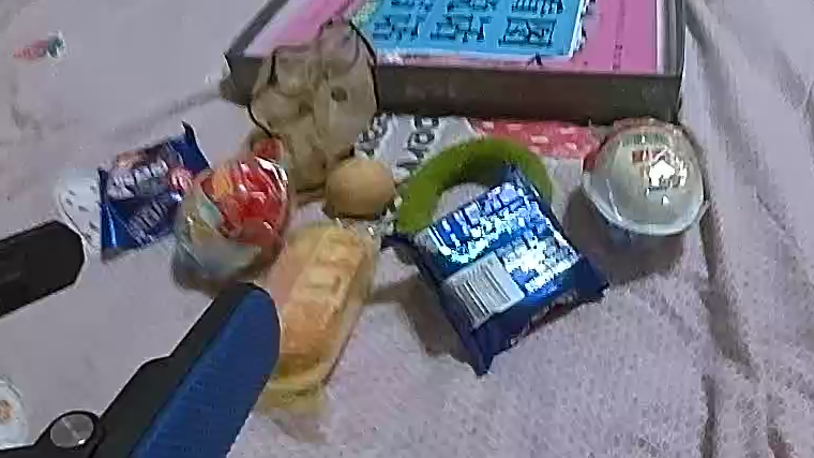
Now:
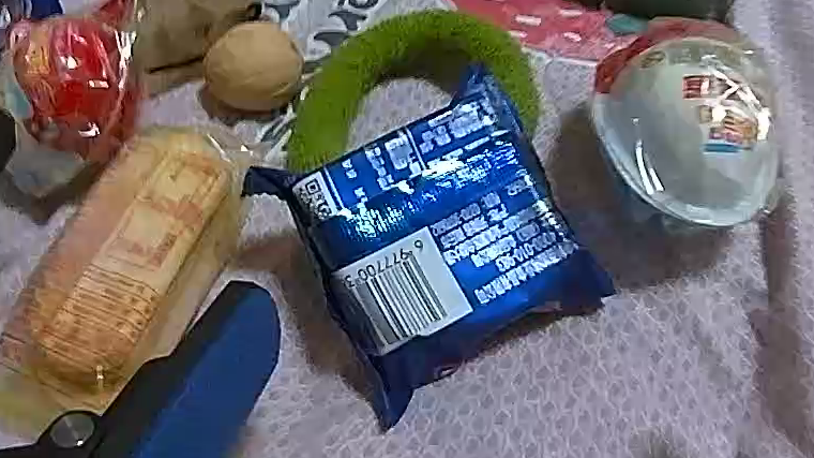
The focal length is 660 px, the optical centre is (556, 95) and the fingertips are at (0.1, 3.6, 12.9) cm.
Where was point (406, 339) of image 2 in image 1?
[489, 315]
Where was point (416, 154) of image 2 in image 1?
[482, 214]
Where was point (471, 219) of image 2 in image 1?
[518, 246]
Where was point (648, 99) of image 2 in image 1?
[612, 169]
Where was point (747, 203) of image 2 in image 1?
[681, 220]
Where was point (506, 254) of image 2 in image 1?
[540, 263]
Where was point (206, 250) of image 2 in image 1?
[357, 287]
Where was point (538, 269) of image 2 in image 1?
[560, 270]
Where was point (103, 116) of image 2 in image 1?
[273, 219]
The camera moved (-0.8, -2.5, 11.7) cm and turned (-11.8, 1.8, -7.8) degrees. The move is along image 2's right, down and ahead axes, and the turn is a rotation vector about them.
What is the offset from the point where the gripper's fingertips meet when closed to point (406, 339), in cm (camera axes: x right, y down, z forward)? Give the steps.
Match in image 1: (489, 315)
Lens distortion: large, but it mostly cancels out here
Without the rotation = (489, 315) rotated by (11.8, -1.8, 7.8) degrees = (452, 161)
Disparity in y = 161 - 339 = -178 px
Pixels from centre = 161 - 95 = 66 px
Depth = (focal length * move down - pixels from centre * move ahead) / disparity = (660 * (-2.5) - 66 * 11.7) / (-178) = (-1650 - 772.2) / (-178) = -2422.2 / (-178) = 13.6 cm
Right of the camera ~ -3.3 cm
Down from the camera ~ 5.4 cm
From the fingertips = (right, down, depth) - fingertips = (-3.3, 5.4, 13.6) - (0.1, 3.6, 12.9) = (-3.4, 1.8, 0.7) cm
If I closed now, would that point be between the fingertips? no
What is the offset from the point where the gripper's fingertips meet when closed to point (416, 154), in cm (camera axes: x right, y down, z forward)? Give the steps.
Match in image 1: (482, 214)
Lens distortion: small
Without the rotation = (482, 214) rotated by (11.8, -1.8, 7.8) degrees = (456, 65)
Disparity in y = 65 - 154 = -89 px
Pixels from centre = 65 - 95 = -30 px
Depth = (focal length * move down - pixels from centre * move ahead) / disparity = (660 * (-2.5) - (-30) * 11.7) / (-89) = (-1650 - (-351)) / (-89) = -1299 / (-89) = 14.6 cm
Right of the camera = (x - centre x) * depth / focal length = (416 - 556) * 14.6 / 660 = -3.1 cm
Down from the camera = (y - centre y) * depth / focal length = (154 - 95) * 14.6 / 660 = 1.3 cm
From the fingertips = (right, down, depth) - fingertips = (-3.1, 1.3, 14.6) - (0.1, 3.6, 12.9) = (-3.2, -2.3, 1.7) cm
If I closed now, would that point be between the fingertips? no
